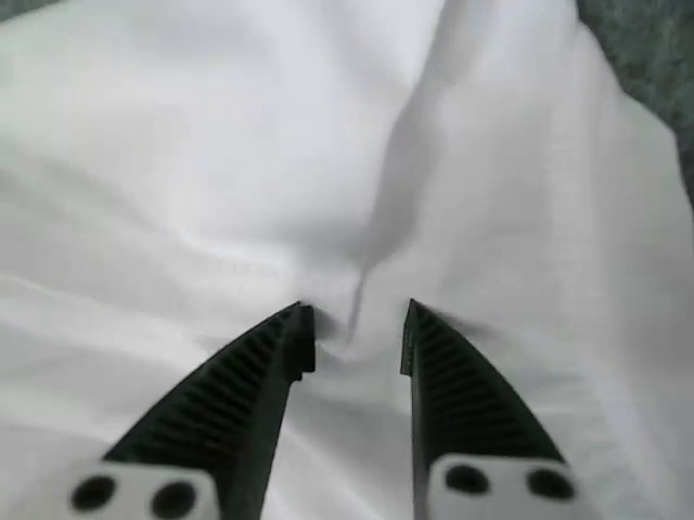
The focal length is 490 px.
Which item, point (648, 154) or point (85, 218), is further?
point (85, 218)

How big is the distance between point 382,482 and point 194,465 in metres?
0.09

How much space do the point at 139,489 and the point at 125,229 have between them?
0.09 m

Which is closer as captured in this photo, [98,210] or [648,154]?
[648,154]

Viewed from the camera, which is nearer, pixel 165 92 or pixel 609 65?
pixel 609 65

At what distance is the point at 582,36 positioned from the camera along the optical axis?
9.4cm

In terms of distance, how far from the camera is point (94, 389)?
0.15 meters

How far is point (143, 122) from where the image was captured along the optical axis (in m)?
0.13

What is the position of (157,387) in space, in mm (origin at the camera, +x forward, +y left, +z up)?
(153, 57, -41)

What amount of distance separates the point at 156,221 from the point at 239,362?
5.4 centimetres

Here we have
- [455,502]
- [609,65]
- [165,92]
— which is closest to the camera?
[455,502]

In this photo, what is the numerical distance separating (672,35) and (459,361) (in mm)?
75

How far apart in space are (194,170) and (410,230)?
0.06 m

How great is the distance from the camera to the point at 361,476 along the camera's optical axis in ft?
0.50

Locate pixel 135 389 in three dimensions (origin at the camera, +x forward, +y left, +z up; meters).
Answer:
(0.153, 0.064, -0.042)

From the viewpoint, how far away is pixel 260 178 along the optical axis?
0.13 m

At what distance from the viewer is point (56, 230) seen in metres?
0.14

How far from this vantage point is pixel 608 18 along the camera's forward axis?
92 mm

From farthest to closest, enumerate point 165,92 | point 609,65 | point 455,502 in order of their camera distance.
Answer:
point 165,92 > point 609,65 > point 455,502

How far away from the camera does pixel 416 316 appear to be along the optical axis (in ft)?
0.41

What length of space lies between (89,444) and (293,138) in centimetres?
11.7

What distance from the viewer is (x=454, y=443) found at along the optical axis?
0.280 ft

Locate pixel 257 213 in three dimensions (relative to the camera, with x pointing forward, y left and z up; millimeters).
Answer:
(134, 23, 11)
